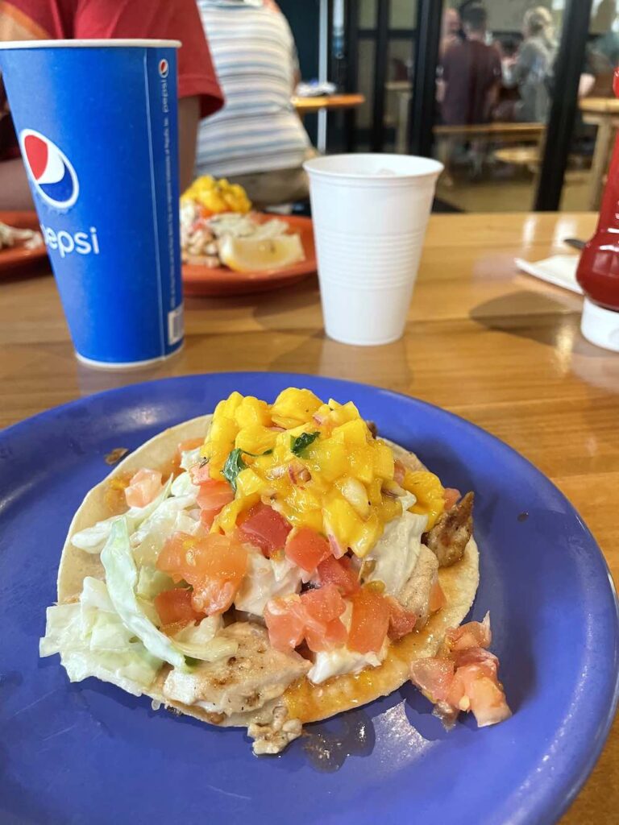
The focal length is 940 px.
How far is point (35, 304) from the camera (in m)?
0.611
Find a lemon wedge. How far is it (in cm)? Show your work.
Position in the image: (260, 252)
Endpoints: (219, 254), (302, 250)
Span in pixels = √((302 − 219)² + (254 − 250)²) = 83 px
Physical span ≈ 5.6 cm
Distance = focal length × physical span / span in pixels = 940 × 5.6 / 83 = 63.4 cm
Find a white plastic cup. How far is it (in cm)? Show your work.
Position in the image: (370, 240)
Endpoints: (362, 346), (376, 155)
Span in pixels = √((376 − 362)² + (346 − 155)²) = 192 px
Physical span ≈ 10.8 cm
Distance = focal length × physical span / span in pixels = 940 × 10.8 / 192 = 52.9 cm
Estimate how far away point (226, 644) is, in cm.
34.4
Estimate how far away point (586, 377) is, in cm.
52.1
